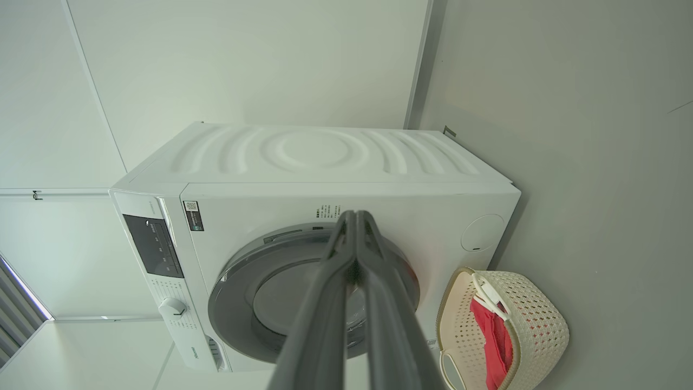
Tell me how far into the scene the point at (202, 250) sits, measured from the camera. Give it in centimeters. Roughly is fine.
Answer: 50 centimeters.
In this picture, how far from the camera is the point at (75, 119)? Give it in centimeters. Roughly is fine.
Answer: 85 centimeters.
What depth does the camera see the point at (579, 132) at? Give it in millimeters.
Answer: 399 millimeters.
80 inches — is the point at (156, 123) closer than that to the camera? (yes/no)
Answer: Yes.
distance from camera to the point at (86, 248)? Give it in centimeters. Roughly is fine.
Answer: 110 centimeters.
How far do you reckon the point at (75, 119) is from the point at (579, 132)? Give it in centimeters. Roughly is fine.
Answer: 136 centimeters.
